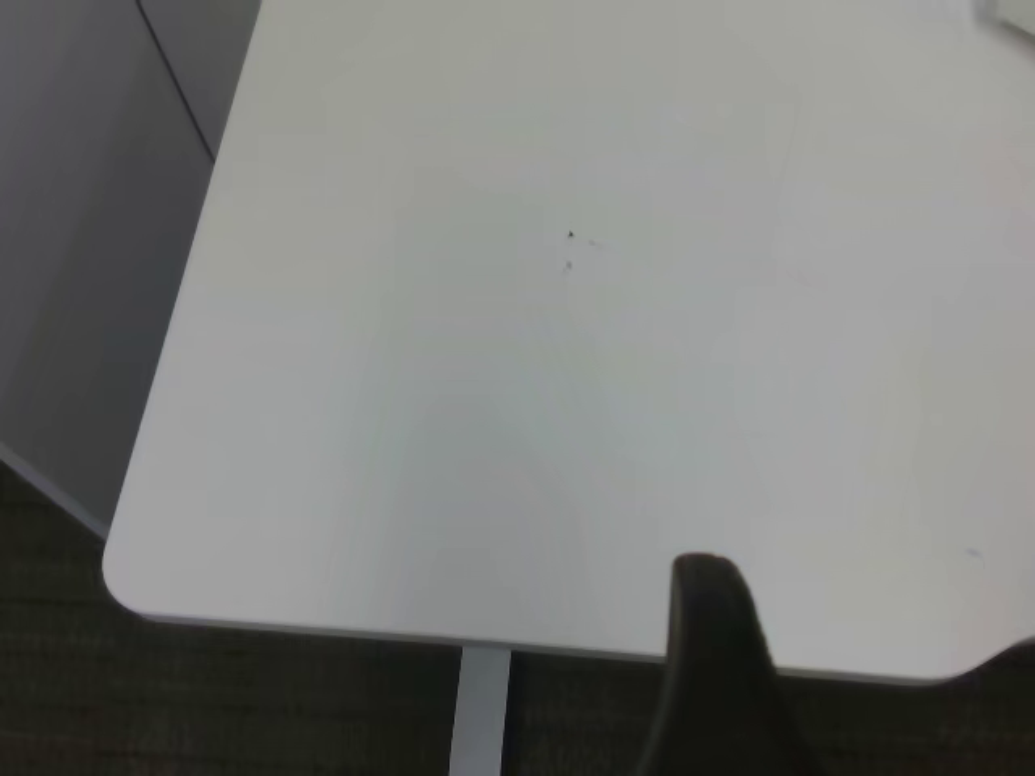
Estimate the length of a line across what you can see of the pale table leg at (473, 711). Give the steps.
True size ≈ 5.7 cm
Edges: (456, 710), (504, 715)
Apparent size = √((504 − 456)² + (715 − 710)²) = 48 px
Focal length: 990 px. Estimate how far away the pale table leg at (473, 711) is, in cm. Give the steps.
Depth = focal length × true size / apparent size = 990 × 5.7 / 48 = 117.6 cm
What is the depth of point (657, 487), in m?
0.495
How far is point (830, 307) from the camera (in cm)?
53.8
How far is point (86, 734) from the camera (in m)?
1.181
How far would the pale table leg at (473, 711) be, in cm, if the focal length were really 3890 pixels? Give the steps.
Depth = focal length × true size / apparent size = 3890 × 5.7 / 48 = 461.9 cm
